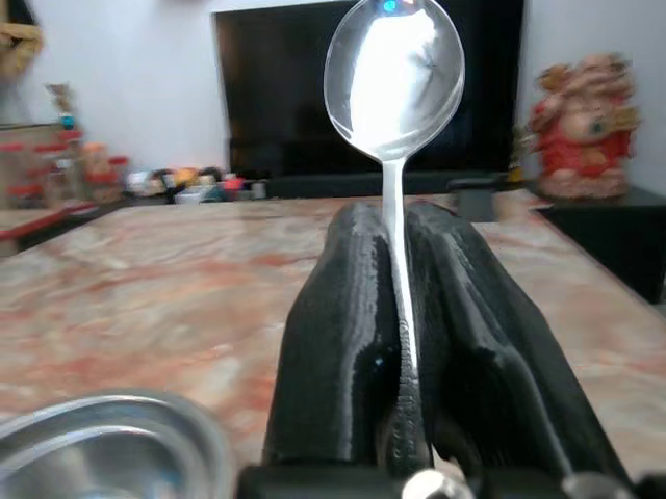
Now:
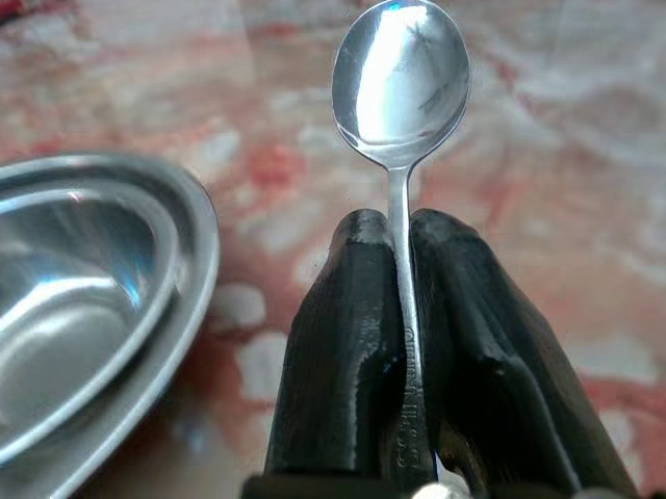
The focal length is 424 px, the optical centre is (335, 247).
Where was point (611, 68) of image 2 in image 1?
hidden
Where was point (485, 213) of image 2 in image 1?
hidden
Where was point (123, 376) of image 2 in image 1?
out of view
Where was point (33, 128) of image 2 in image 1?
[70, 346]
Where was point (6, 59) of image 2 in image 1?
[51, 277]
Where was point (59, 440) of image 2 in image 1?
out of view
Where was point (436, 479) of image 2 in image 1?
on the gripper
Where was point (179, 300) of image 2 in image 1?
out of view
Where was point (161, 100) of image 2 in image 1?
[178, 323]
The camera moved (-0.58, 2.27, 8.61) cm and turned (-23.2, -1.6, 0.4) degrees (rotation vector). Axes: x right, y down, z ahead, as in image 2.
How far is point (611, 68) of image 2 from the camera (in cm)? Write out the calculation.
Same point in image 1: hidden, so can't triangulate
Depth by eye ≈ 30.4 cm
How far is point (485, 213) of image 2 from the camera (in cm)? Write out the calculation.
Same point in image 1: hidden, so can't triangulate
Depth by eye ≈ 20.1 cm
